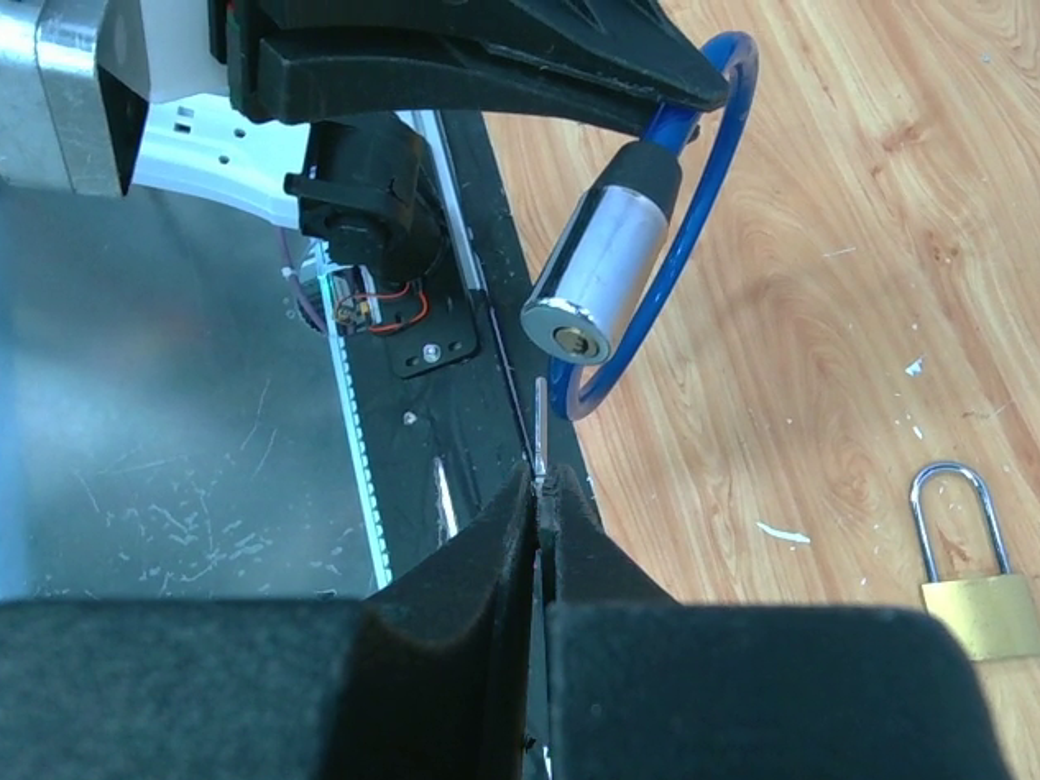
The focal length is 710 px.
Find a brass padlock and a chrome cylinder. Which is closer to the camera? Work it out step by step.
Brass padlock: at (983, 606), depth: about 40.4 cm
Chrome cylinder: at (577, 311), depth: about 16.0 cm
Depths: 16.0 < 40.4
Closer: chrome cylinder
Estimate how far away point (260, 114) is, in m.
0.19
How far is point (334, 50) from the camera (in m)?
0.17
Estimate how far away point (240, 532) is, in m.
0.54
